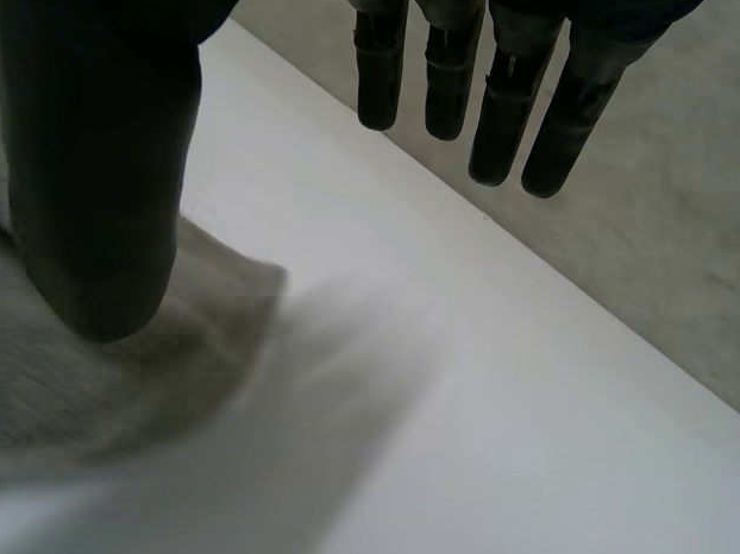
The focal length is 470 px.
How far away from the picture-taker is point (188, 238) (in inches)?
10.97

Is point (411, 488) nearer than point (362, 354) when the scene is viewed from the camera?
Yes

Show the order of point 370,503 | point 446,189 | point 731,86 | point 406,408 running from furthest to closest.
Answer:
point 446,189 > point 731,86 > point 406,408 > point 370,503

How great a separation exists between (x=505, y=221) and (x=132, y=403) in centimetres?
55.9

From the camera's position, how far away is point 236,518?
0.169 meters

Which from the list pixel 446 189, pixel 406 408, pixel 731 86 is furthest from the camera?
pixel 446 189

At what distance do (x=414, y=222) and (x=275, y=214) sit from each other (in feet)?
0.579

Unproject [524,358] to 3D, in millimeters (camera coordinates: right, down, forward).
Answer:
(124, 65, 378)

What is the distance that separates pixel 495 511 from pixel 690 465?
0.259 metres

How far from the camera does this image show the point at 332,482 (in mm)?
203

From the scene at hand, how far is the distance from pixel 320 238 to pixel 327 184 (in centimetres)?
10.3

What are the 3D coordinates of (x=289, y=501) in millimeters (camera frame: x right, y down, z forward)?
(-32, 89, 185)

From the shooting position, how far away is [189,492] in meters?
0.169

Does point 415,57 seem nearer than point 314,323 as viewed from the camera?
No

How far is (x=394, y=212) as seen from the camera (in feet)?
1.564

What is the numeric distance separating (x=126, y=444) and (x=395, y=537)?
0.377ft

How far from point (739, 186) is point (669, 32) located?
0.616 feet

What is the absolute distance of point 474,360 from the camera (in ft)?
1.087

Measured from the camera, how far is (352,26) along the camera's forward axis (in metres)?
0.687

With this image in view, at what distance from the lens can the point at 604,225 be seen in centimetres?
59.4

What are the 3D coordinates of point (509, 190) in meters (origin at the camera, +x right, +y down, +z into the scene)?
(0.190, -0.118, 0.639)

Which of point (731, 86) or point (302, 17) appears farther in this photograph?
point (302, 17)

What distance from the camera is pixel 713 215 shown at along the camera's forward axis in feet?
1.769
